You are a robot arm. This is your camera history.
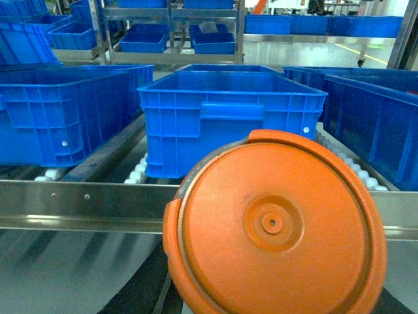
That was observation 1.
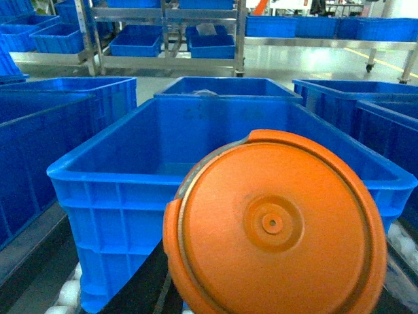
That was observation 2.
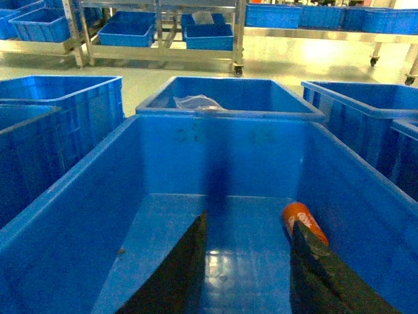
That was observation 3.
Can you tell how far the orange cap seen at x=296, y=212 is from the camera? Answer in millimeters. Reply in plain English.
Somewhere near 415 mm.
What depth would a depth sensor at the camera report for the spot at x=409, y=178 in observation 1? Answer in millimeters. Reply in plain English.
477 mm or so.
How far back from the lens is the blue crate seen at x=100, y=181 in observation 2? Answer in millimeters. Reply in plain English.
Approximately 217 mm.
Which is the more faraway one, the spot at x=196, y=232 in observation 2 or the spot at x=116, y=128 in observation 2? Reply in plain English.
The spot at x=116, y=128 in observation 2 is farther.
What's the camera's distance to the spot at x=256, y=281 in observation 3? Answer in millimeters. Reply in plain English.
About 349 mm from the camera.
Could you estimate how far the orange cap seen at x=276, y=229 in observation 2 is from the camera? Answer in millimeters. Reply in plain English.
About 62 mm.
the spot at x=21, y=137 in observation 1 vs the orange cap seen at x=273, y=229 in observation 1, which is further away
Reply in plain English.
I think the spot at x=21, y=137 in observation 1.
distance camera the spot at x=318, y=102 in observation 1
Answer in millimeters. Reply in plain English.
The depth is 448 mm.
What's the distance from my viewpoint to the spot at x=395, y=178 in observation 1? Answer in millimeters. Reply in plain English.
The spot at x=395, y=178 in observation 1 sits about 508 mm away.
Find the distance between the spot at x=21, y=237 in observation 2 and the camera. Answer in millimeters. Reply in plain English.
It's 371 mm away.
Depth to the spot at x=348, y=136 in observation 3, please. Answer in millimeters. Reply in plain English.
Approximately 625 mm.
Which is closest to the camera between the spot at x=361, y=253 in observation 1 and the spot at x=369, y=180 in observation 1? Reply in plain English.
The spot at x=361, y=253 in observation 1 is closer to the camera.
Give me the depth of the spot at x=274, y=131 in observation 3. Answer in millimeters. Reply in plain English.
478 mm or so.
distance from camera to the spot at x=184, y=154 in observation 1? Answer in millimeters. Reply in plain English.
Approximately 492 mm.
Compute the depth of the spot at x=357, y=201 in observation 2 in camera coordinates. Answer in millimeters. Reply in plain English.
62 mm from the camera.
